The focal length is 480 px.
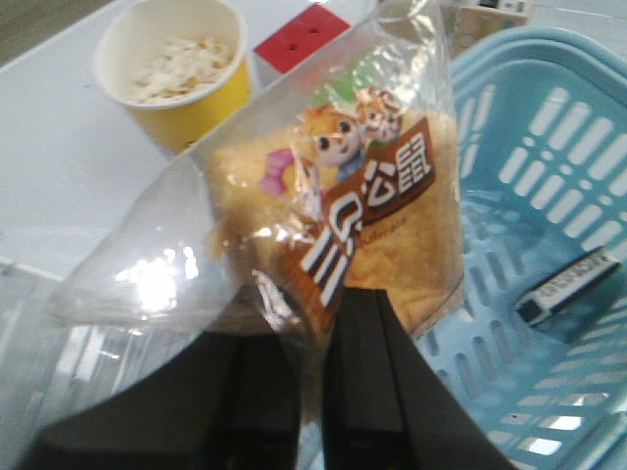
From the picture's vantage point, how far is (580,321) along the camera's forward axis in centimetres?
42.1

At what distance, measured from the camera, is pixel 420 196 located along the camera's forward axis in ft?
0.448

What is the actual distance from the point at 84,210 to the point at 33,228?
58mm

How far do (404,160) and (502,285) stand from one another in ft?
1.172

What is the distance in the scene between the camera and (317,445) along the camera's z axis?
11.7 centimetres

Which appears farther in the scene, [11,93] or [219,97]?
[11,93]

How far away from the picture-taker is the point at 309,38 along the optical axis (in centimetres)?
48.5

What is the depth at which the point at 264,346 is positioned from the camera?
92mm

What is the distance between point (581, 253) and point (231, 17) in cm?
36.4

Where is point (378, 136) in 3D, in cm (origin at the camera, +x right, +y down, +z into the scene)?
(1.6, -1.9, 12.2)

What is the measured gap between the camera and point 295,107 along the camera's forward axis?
11.7cm

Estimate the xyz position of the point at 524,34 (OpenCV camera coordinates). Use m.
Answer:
(0.148, -0.126, 0.341)

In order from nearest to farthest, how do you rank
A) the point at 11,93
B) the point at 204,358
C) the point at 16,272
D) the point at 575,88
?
the point at 204,358
the point at 575,88
the point at 16,272
the point at 11,93

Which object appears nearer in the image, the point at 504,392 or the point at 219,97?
the point at 219,97

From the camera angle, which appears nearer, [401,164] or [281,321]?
[281,321]

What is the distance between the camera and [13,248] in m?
0.523

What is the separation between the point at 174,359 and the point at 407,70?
96 mm

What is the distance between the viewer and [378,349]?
0.295 ft

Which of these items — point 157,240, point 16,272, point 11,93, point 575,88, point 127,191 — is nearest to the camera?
point 157,240

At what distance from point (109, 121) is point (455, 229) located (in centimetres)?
53.4

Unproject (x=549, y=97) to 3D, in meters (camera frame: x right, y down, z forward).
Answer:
(0.176, -0.087, 0.364)

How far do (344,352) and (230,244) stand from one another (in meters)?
0.033

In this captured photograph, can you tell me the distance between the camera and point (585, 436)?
0.238m
